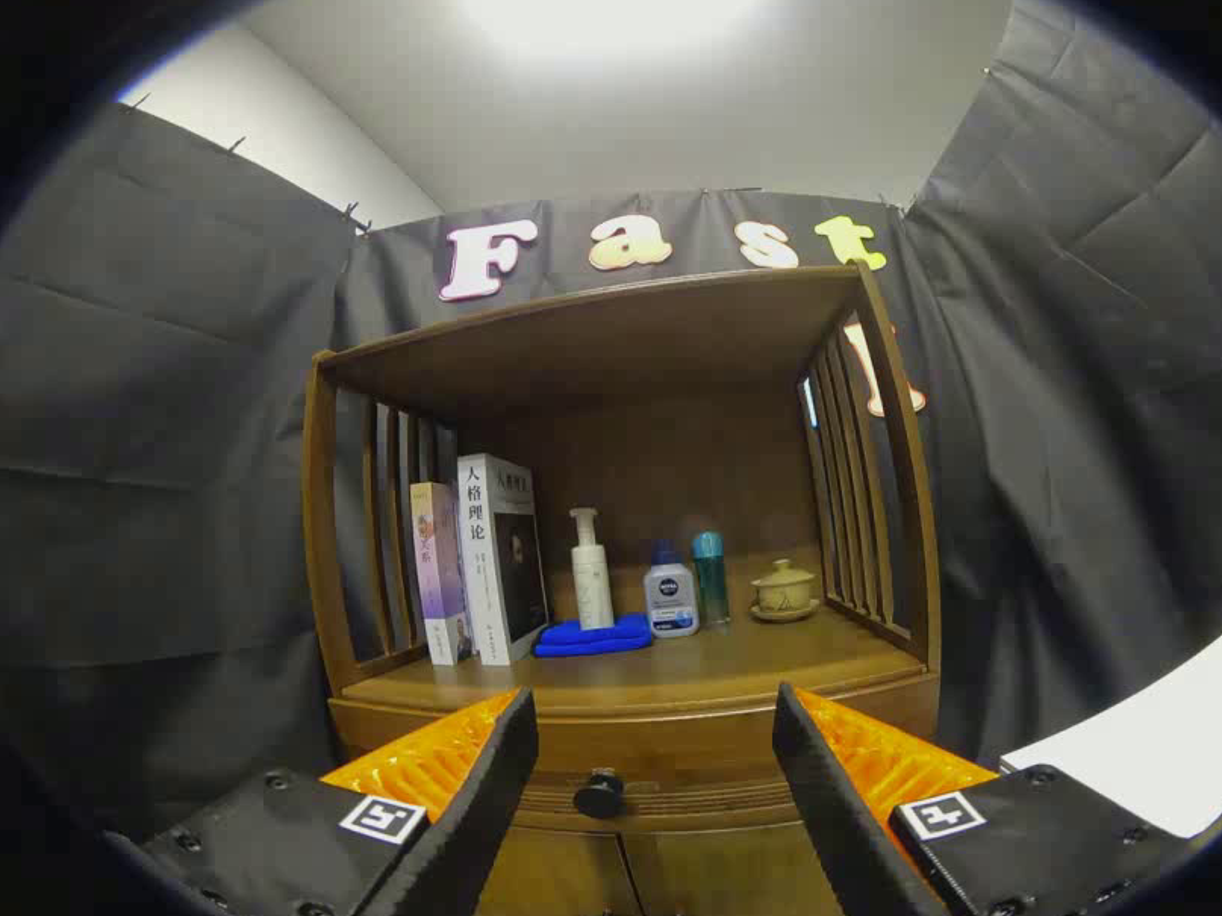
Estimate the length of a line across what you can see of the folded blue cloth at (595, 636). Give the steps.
True size ≈ 13.6 cm
Edge pixels: (535, 642), (650, 631)
Apparent size = √((650 - 535)² + (642 - 631)²) = 116 px
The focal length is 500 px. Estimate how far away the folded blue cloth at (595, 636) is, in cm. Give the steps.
Distance = focal length × true size / apparent size = 500 × 13.6 / 116 = 58.6 cm
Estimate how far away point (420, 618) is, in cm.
55.1
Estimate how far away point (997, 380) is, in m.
1.005
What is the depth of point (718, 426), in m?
0.740
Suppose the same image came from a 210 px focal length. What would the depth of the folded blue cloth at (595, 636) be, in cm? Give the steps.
Distance = focal length × true size / apparent size = 210 × 13.6 / 116 = 24.6 cm
